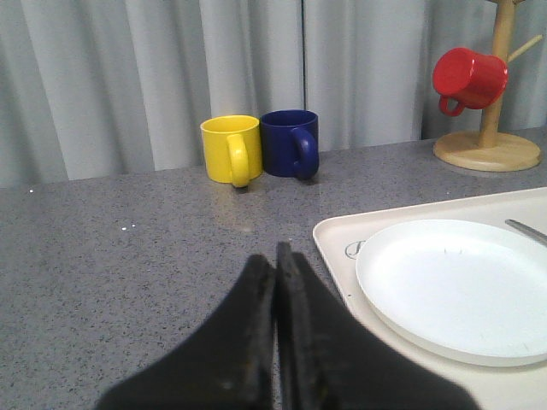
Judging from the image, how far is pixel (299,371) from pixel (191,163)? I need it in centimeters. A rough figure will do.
64 cm or so.
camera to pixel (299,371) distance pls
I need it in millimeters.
The camera is 77 mm from pixel (299,371).
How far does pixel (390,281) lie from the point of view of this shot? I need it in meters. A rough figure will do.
Estimated at 0.39 m.
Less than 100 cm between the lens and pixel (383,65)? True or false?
True
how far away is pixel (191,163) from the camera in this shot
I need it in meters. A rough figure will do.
I'd say 0.70 m.
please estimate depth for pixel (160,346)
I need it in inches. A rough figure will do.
Close to 14 in.
